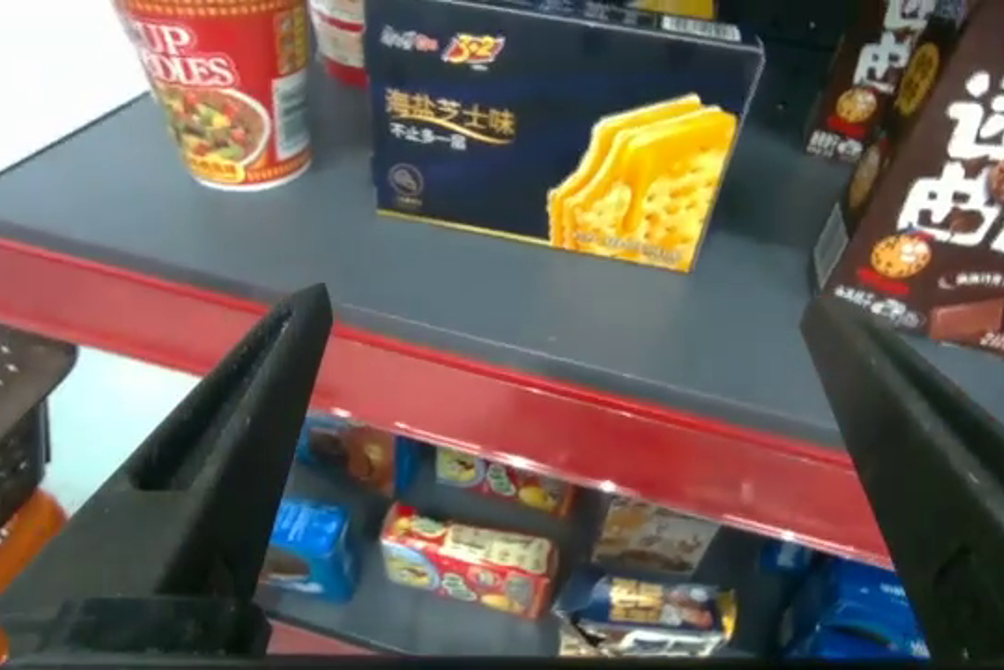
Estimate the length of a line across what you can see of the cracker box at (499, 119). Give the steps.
Real span: about 15.7 cm
Edges: (372, 102), (731, 151)
Span in the image = sqrt((731 - 372)^2 + (151 - 102)^2) = 362 px
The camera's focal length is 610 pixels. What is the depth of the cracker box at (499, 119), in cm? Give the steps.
Depth = focal length * real span / span in the image = 610 * 15.7 / 362 = 26.5 cm
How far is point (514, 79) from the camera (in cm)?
25.1
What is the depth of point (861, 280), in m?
0.27
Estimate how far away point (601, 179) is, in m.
0.27
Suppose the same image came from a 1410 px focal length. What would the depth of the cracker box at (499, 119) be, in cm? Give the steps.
Depth = focal length * real span / span in the image = 1410 * 15.7 / 362 = 61.2 cm
